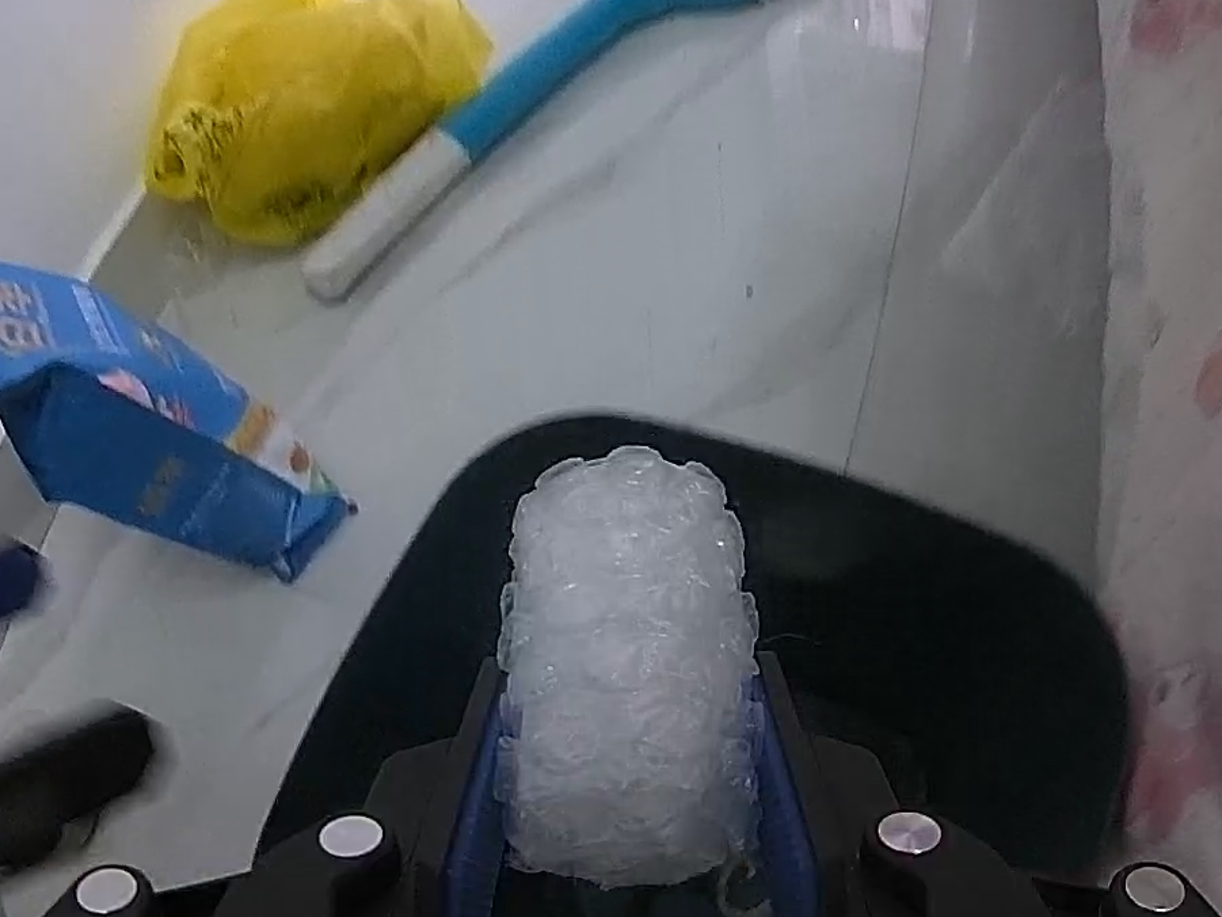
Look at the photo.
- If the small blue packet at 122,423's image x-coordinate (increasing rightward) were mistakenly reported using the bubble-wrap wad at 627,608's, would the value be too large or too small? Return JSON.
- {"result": "too large"}
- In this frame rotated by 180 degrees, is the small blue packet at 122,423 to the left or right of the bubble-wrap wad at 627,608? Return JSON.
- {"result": "right"}
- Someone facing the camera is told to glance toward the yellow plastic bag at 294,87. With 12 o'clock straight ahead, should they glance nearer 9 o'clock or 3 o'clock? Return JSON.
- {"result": "3 o'clock"}
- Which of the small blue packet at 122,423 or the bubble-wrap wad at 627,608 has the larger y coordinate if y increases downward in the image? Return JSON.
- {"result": "the bubble-wrap wad"}
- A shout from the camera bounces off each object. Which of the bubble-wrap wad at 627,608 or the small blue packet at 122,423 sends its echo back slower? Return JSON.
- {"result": "the small blue packet"}
